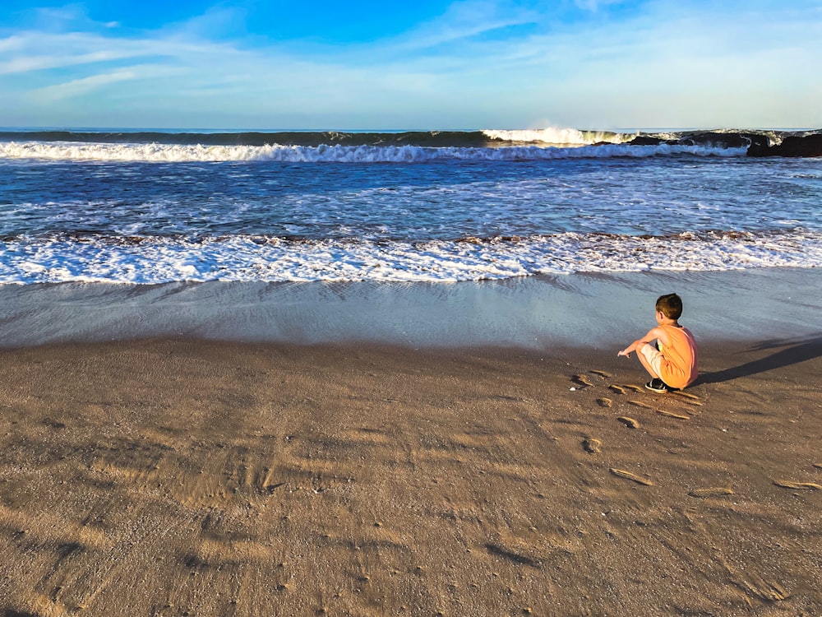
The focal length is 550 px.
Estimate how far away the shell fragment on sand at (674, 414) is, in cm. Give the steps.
Edge pixels: (655, 410), (689, 418)
Real size ≈ 18.7 cm
Apparent size = √((689 - 655)² + (418 - 410)²) = 35 px
Depth = focal length × real size / apparent size = 550 × 18.7 / 35 = 293.9 cm
